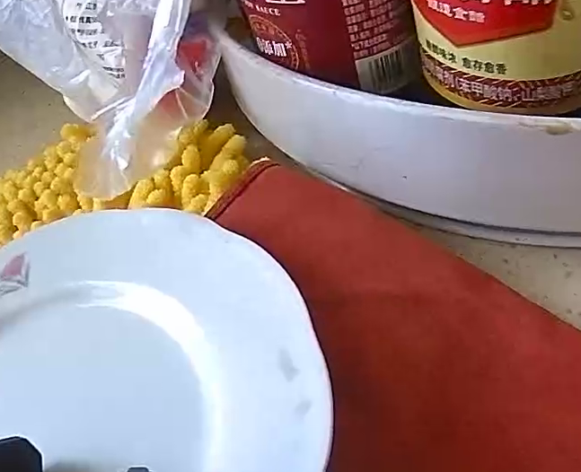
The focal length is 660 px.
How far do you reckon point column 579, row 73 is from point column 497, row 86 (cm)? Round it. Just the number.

3

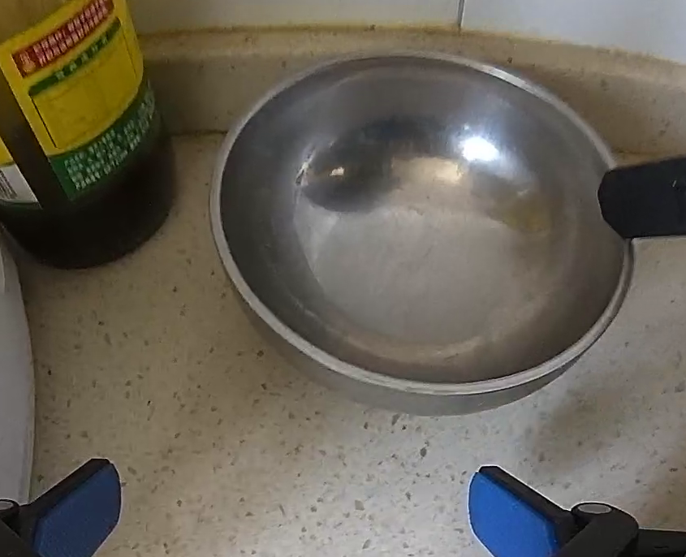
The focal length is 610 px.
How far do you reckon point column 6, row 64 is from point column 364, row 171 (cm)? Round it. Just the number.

12

